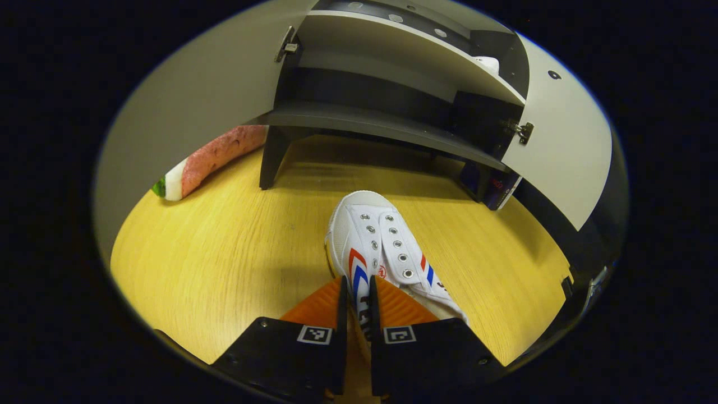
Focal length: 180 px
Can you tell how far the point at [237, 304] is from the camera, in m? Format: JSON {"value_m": 0.107}
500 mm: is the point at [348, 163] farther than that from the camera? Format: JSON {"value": false}
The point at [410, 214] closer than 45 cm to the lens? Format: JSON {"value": true}
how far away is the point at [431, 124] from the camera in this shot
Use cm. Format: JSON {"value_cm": 46.5}
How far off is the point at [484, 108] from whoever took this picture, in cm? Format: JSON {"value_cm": 32.1}
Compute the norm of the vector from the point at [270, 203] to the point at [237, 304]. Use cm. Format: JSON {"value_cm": 15.1}
